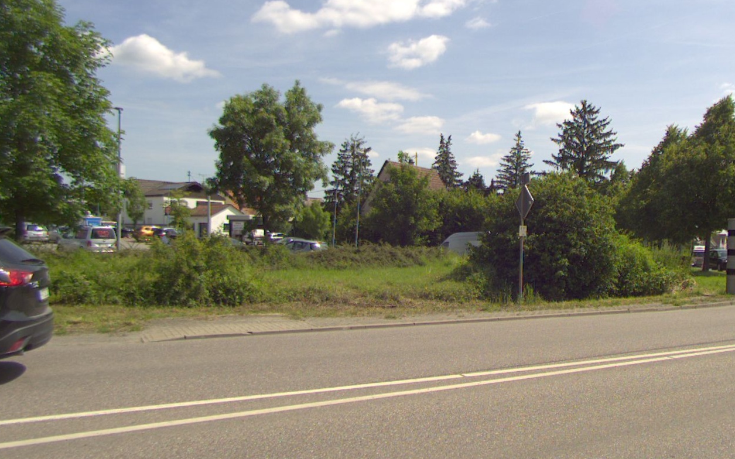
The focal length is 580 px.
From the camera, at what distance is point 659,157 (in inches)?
1269

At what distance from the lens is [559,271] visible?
19.3 metres

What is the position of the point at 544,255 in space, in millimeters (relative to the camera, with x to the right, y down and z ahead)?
(6050, 855, 19117)

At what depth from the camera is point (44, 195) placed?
19.5 m

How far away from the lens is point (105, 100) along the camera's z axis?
21.5 metres

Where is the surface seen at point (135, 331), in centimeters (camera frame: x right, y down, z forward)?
(-361, 154, 944)

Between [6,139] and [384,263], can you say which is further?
[384,263]

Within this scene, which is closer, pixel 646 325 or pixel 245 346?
pixel 245 346

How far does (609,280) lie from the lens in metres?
21.0

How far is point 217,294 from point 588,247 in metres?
12.3

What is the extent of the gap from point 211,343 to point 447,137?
66.3 metres

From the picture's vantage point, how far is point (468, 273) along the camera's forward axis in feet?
65.7

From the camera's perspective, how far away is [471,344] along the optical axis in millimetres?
8232

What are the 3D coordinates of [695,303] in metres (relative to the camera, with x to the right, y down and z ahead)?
(8.64, 1.87, 14.36)

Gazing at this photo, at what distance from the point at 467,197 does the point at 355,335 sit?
42.2 metres

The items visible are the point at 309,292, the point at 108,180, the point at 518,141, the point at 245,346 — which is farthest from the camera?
the point at 518,141

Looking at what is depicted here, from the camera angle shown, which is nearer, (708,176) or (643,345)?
(643,345)

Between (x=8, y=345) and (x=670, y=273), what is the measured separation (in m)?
21.2

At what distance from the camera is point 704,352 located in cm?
769

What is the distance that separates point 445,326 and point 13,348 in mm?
6265

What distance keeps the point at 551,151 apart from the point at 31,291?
68101 millimetres

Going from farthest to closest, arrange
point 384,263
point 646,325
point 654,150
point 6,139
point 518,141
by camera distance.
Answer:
1. point 518,141
2. point 654,150
3. point 384,263
4. point 6,139
5. point 646,325

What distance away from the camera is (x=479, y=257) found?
21294mm
